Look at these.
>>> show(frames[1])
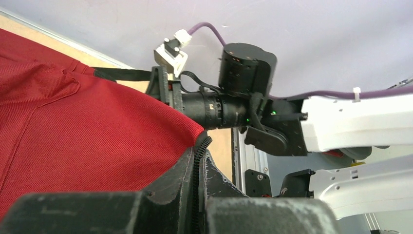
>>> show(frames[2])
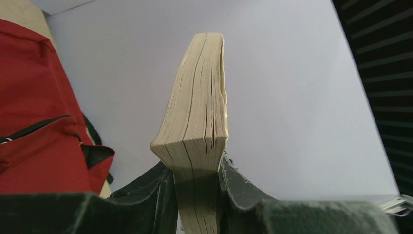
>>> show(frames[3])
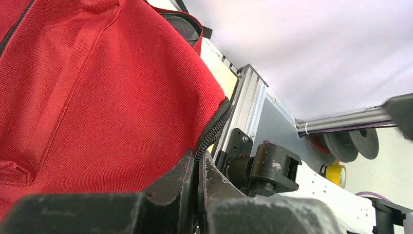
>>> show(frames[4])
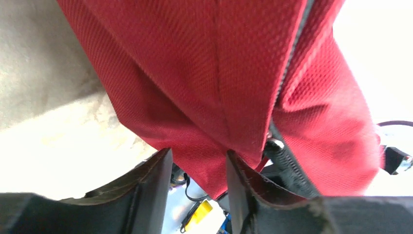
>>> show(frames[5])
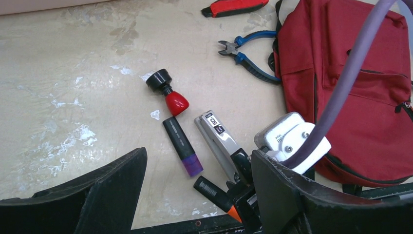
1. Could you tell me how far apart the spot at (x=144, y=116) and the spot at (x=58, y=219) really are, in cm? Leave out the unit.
30.7
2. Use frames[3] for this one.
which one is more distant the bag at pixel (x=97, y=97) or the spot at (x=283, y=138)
spot at (x=283, y=138)
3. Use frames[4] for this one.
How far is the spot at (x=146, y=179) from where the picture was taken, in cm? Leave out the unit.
8.7
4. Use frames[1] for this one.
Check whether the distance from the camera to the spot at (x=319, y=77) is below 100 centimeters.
Yep
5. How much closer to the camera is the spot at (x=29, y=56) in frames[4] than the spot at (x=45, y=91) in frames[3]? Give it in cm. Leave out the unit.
13.7
